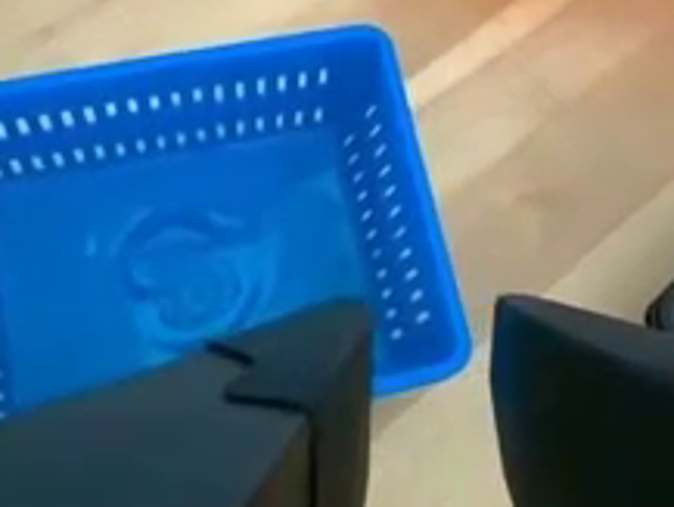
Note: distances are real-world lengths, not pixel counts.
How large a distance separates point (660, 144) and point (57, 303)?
24.1 centimetres

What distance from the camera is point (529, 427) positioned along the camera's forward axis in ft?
0.324

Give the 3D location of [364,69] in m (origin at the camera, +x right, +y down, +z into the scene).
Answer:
(0.010, -0.062, 0.337)

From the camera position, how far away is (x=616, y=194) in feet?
1.297

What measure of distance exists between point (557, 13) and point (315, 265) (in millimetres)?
152

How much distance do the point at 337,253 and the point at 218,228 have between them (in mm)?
44

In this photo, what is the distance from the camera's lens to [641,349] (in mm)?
82

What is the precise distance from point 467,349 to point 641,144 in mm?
142

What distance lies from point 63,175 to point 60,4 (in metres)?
0.072

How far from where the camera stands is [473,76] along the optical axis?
0.401 meters

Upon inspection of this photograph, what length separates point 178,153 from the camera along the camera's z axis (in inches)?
14.61

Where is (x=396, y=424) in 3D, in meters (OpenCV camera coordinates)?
(0.021, 0.059, 0.356)

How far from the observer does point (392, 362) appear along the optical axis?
0.347 metres

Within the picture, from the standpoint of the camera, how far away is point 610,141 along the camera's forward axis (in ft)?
1.315

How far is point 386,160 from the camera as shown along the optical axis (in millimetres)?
334

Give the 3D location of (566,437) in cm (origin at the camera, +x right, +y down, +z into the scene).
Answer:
(2.0, 1.6, 8.9)

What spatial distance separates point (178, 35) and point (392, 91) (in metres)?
0.110

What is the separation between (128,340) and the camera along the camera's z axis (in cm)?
35.1
